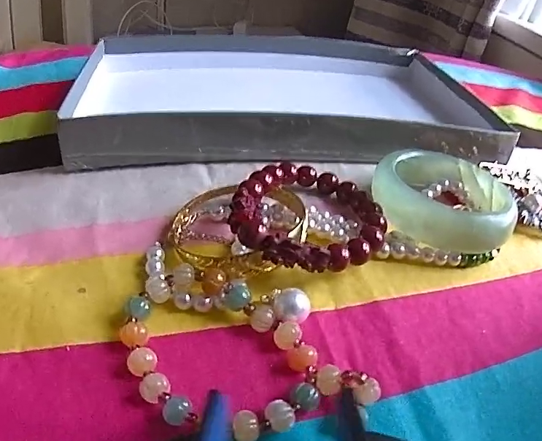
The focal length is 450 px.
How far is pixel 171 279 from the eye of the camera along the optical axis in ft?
0.56

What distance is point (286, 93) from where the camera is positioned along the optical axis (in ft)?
1.12

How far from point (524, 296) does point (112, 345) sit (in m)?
0.19

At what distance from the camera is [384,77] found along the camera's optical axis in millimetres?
407

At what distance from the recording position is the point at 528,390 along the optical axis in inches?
5.85

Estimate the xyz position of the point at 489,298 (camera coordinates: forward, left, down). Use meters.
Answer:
(0.188, -0.101, 0.033)

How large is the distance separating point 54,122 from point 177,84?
3.97 inches

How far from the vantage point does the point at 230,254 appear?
188 mm

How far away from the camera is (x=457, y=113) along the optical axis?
13.34 inches

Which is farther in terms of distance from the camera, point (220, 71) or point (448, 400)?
point (220, 71)

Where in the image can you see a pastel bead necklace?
(210, 353)

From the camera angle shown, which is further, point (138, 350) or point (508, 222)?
point (508, 222)

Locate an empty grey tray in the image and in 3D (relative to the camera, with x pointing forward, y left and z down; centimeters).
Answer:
(284, 146), at (25.0, -0.7, -4.2)

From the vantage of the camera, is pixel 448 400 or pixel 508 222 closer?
pixel 448 400

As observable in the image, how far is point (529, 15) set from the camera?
730mm

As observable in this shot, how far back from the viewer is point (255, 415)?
0.431ft

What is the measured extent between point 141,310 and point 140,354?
0.02 m

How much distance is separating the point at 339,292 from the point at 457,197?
105 mm

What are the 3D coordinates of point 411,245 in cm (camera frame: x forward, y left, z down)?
(19.9, -6.4, 1.0)
